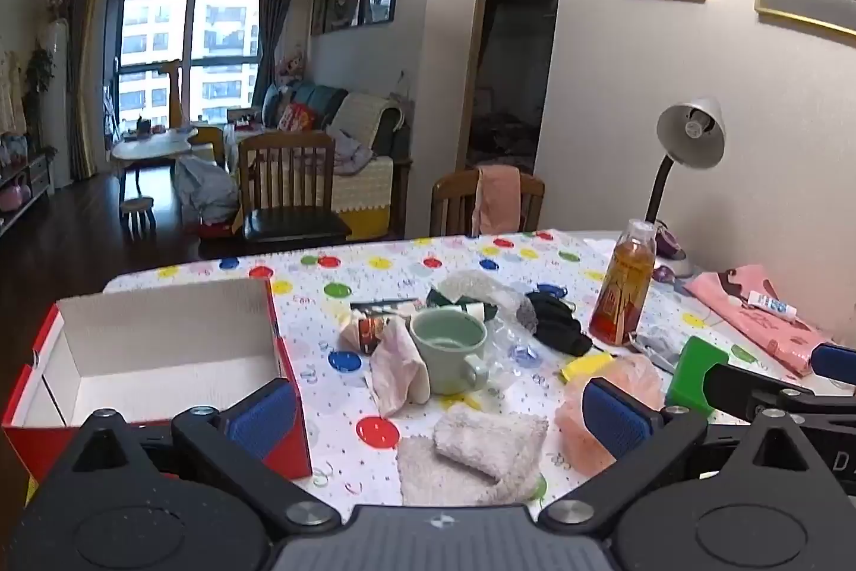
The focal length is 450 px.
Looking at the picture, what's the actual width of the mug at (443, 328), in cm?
6.6

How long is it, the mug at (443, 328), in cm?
10.3

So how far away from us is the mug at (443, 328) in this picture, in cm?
52.8

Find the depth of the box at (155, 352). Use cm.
44.7

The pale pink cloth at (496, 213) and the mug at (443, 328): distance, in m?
0.961

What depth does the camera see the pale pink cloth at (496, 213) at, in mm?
1434

